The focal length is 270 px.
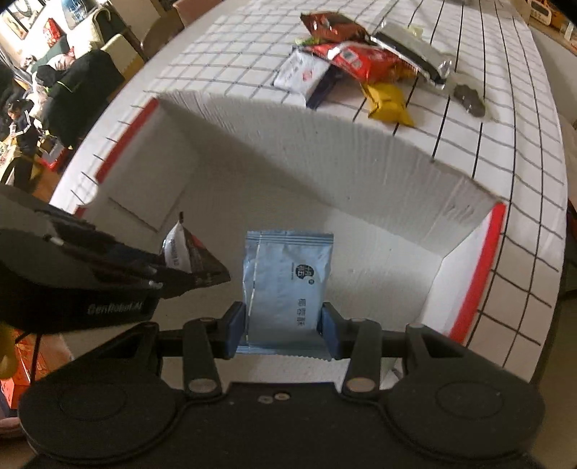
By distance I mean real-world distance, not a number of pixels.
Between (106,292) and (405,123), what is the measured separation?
29.2cm

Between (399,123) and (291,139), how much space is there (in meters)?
0.150

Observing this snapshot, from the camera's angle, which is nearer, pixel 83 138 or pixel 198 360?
pixel 198 360

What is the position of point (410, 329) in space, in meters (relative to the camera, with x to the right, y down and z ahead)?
(0.044, 0.029, 0.083)

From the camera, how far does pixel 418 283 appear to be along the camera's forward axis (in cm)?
19.6

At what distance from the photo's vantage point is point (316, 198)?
23.5 centimetres

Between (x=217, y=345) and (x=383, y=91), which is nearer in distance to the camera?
(x=217, y=345)

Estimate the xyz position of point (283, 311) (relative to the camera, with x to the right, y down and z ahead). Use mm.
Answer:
(0, 35, 138)

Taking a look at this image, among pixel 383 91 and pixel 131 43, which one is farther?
pixel 131 43

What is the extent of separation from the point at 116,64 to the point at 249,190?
6.216 ft

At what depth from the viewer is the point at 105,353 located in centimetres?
6.5

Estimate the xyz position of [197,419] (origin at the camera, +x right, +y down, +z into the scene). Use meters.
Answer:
(-0.018, 0.036, 0.045)

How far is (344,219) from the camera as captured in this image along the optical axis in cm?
22.7

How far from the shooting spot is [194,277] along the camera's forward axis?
7.04 inches

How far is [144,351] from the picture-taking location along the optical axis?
6.7 cm

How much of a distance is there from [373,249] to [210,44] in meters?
0.483

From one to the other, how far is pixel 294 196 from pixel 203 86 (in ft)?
0.851

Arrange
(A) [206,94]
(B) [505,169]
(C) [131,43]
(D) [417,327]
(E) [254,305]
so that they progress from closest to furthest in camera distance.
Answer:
(D) [417,327], (E) [254,305], (A) [206,94], (B) [505,169], (C) [131,43]

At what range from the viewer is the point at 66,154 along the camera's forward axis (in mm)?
1353

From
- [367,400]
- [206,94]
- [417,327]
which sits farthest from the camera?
[206,94]

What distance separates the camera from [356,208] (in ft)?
0.697

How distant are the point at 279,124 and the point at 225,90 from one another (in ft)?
0.747

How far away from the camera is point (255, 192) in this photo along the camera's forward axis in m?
0.257
